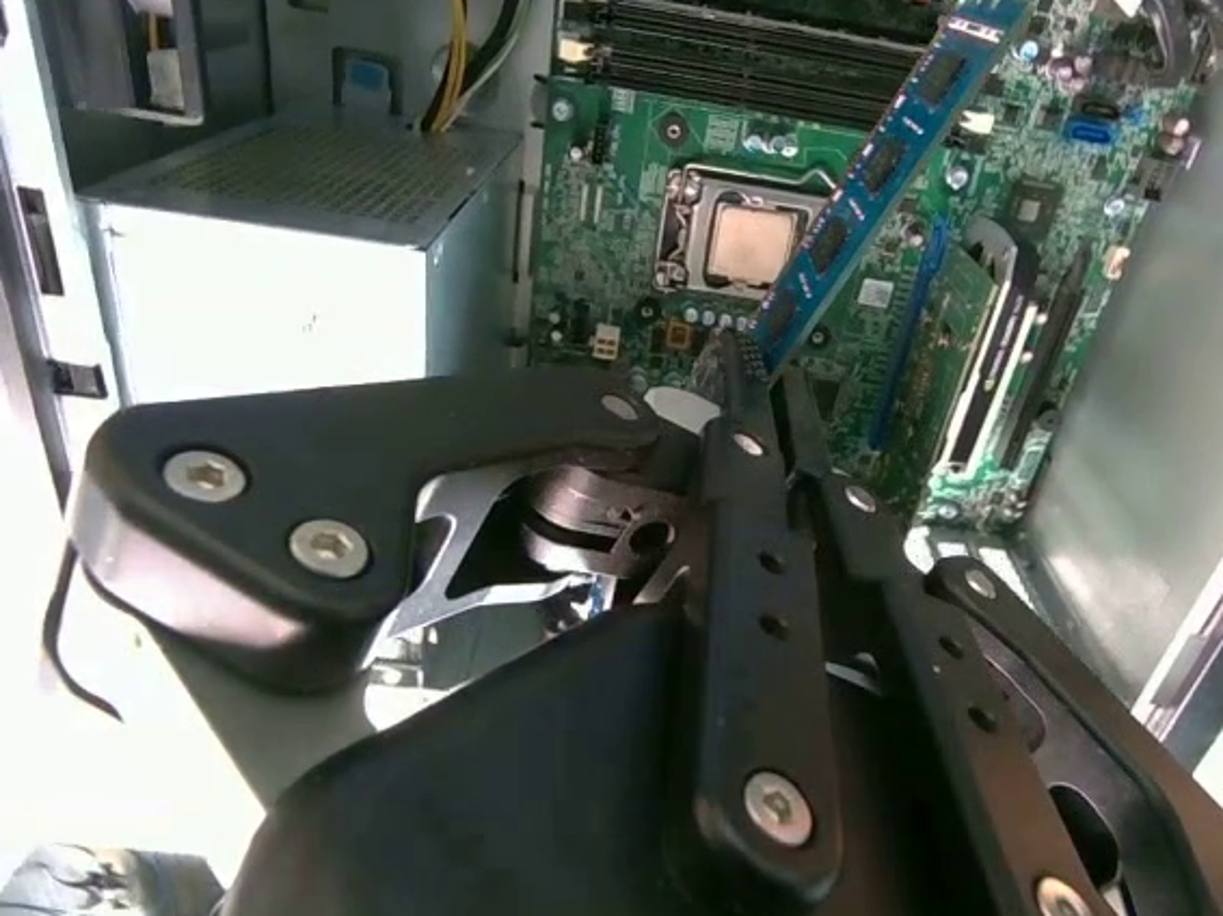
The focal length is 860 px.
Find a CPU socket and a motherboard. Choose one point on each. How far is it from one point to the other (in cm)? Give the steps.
CPU socket: pixel (731, 227), depth: about 34.4 cm
Motherboard: pixel (727, 65), depth: about 31.3 cm
Offset in the image plane: about 5.2 cm
Depth offset = 34.4 - 31.3 = 3.1 cm
Total distance = sqrt(offset in the image plane^2 + depth offset^2) = sqrt(5.2^2 + 3.1^2) = 6.1 cm
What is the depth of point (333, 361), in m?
0.224
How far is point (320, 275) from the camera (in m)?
0.212
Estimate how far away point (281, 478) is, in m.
0.079
